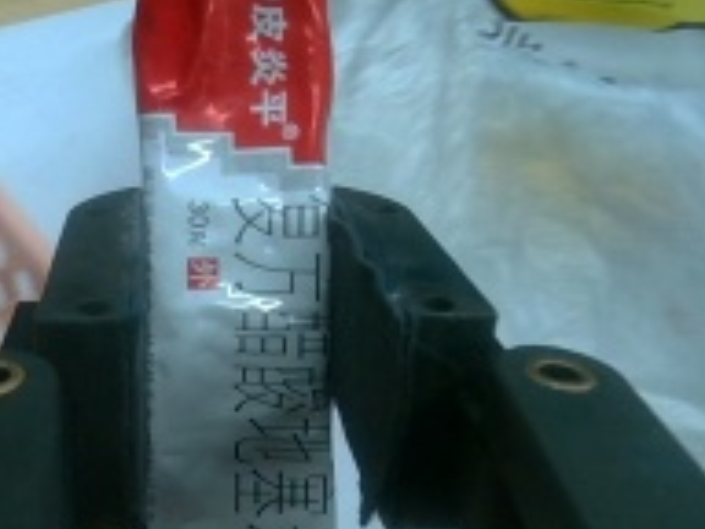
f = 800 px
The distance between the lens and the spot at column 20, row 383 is 0.070 m.
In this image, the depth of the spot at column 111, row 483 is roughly 0.080 m.
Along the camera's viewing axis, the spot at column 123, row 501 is 0.080 m out.
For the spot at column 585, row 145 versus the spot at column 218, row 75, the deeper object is the spot at column 585, row 145.
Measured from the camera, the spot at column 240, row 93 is 0.089 m away.
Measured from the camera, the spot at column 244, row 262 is 0.095 m away.
